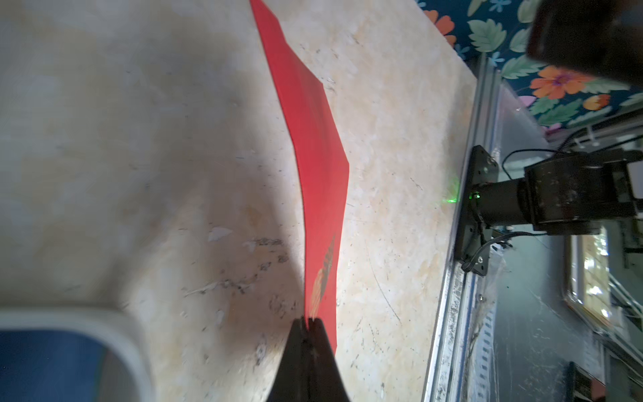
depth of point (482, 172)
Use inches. Looks like 15.4 in.
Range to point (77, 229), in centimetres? Depth: 15.2 cm.
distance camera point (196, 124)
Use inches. 7.8 in from the camera.
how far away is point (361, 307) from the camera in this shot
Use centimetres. 24.7 cm, roughly.
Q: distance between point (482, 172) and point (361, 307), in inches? About 12.7 in apart.
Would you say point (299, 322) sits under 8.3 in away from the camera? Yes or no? Yes.
